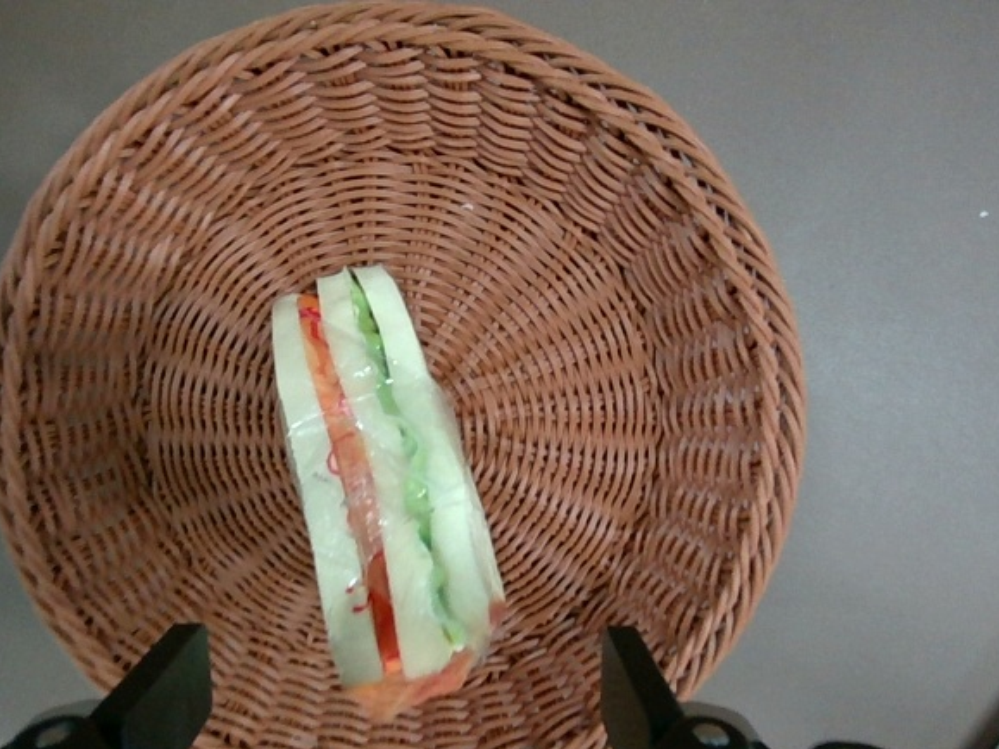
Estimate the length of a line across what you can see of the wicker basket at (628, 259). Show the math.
Real size ≈ 29.2 cm
Edges: (69, 650), (715, 160)
Size in pixels = √((715 − 69)² + (650 − 160)²) = 811 px
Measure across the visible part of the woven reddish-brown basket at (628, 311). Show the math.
Real size ≈ 29.2 cm
Edges: (68, 649), (714, 162)
Size in pixels = √((714 − 68)² + (649 − 162)²) = 809 px
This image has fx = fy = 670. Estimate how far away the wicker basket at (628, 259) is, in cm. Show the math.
Distance from the camera = focal length × real size / size in pixels = 670 × 29.2 / 811 = 24.1 cm
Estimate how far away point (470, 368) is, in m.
0.271
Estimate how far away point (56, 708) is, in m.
0.316
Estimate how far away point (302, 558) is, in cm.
28.7
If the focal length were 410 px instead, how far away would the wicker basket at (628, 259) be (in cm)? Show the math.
Distance from the camera = focal length × real size / size in pixels = 410 × 29.2 / 811 = 14.8 cm
